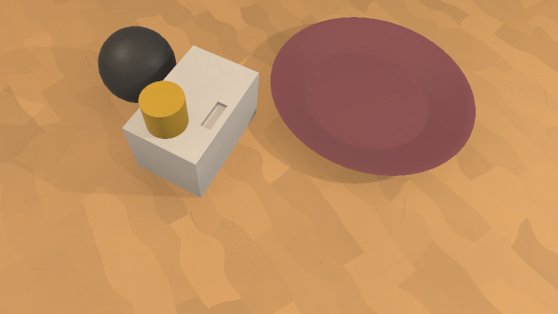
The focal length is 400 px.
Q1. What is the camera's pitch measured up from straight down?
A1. 30°

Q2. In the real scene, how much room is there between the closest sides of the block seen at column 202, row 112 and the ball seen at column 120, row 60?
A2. 0.9 cm

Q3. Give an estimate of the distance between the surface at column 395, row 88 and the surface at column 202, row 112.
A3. 19.5 cm

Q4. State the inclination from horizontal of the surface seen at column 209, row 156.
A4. 90°

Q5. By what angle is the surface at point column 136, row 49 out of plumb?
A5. 67°

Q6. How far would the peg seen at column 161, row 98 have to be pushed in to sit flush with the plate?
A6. 2.6 cm

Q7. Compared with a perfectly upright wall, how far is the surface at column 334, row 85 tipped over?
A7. 90°

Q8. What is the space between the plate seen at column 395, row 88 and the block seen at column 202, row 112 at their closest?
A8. 1.4 cm

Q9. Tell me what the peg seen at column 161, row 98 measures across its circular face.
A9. 3.1 cm

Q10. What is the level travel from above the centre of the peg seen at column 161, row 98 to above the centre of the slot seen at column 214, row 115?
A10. 3.4 cm

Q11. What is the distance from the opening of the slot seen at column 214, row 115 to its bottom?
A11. 0.4 cm

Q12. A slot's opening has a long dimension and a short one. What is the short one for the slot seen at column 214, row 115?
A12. 0.8 cm

